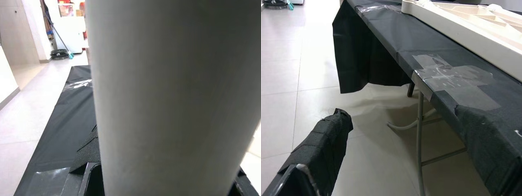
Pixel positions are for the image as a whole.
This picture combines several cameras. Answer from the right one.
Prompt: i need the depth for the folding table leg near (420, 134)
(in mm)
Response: 709 mm

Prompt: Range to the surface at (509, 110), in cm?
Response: 20.3 cm

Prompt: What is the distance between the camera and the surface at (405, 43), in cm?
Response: 34.1 cm

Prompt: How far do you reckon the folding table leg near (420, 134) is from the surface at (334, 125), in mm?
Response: 659 mm

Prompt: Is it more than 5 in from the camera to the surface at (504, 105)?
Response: yes

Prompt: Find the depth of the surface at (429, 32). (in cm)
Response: 41.7 cm

